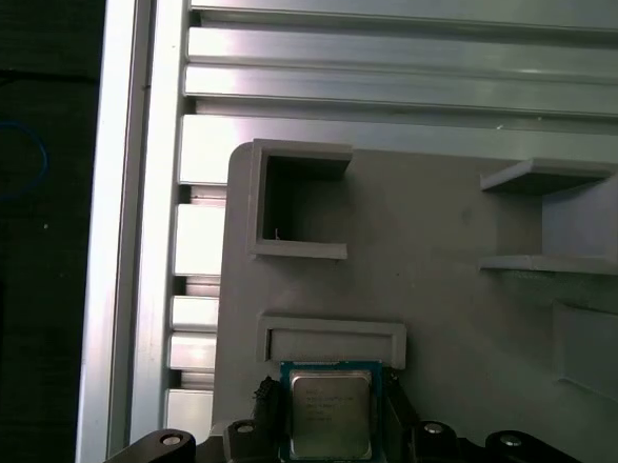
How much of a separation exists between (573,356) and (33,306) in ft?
3.851

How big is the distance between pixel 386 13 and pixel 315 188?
0.089 m

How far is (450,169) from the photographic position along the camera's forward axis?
0.180 meters

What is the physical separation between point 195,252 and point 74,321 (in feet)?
3.329

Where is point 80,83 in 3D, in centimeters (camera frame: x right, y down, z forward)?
(-59.0, -38.2, 106.3)

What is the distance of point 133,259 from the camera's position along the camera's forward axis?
183mm

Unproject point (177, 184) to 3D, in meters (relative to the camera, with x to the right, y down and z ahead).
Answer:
(-0.059, -0.021, 0.185)

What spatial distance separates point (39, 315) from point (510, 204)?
1152mm

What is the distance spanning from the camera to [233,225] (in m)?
0.178

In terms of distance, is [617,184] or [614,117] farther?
[614,117]

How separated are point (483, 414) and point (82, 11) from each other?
129.0 centimetres

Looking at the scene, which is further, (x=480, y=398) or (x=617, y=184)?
(x=480, y=398)

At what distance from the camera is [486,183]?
0.175 metres

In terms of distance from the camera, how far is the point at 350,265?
0.176 m

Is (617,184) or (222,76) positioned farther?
(222,76)

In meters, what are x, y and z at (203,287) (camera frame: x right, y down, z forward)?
(-0.047, 0.025, 0.184)

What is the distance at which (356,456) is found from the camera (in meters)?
0.146

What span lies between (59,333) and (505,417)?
1110mm

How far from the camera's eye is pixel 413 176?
18.0 centimetres

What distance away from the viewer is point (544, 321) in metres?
0.177

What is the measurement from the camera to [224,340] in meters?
0.173
